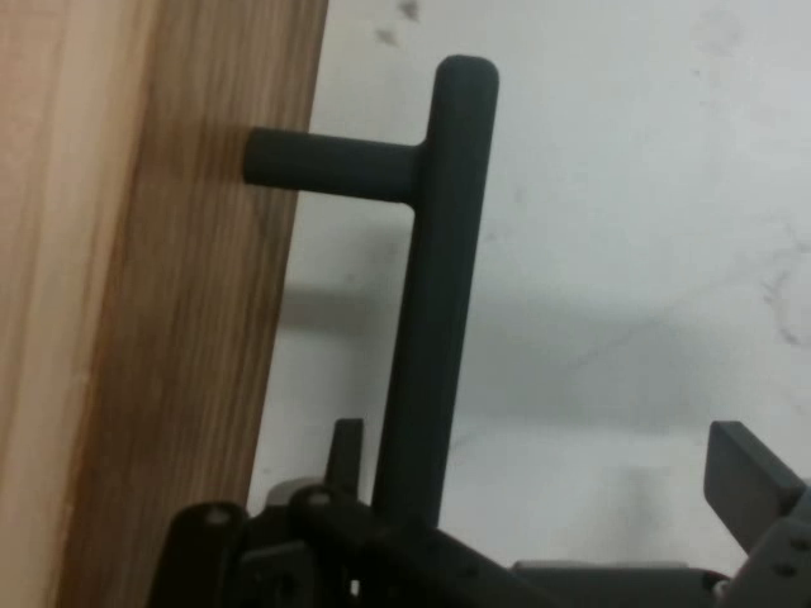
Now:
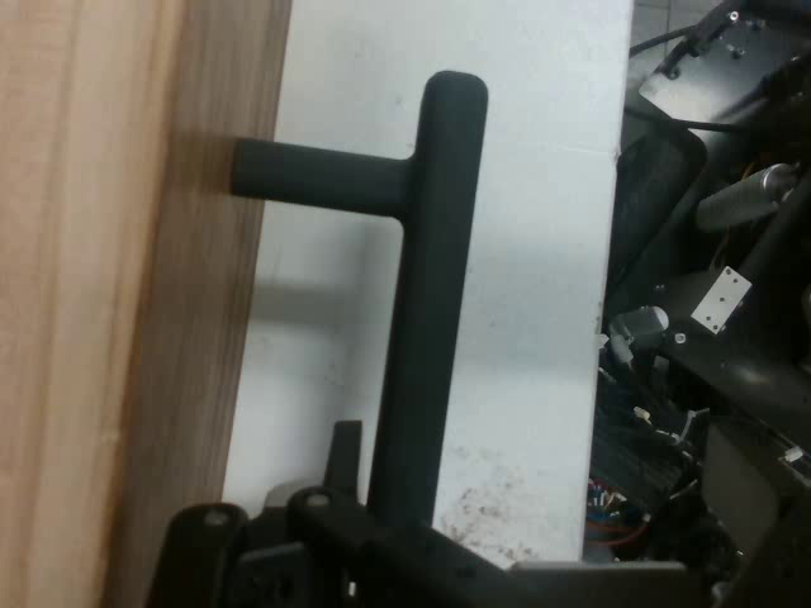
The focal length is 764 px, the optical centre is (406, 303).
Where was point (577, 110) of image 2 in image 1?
out of view
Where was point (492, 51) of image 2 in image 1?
out of view
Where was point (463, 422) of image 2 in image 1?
out of view
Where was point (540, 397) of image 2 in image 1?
out of view
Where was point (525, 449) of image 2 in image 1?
out of view
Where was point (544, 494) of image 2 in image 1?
out of view
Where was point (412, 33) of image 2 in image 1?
out of view
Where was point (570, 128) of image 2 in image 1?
out of view
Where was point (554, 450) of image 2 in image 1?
out of view
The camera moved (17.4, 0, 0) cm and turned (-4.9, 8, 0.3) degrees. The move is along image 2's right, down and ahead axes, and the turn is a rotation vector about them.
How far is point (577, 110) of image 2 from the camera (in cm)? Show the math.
Match in image 1: out of view, so can't triangulate
Depth by eye: about 25.7 cm
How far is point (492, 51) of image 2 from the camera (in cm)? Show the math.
Match in image 1: out of view, so can't triangulate
Depth by eye: about 25.6 cm
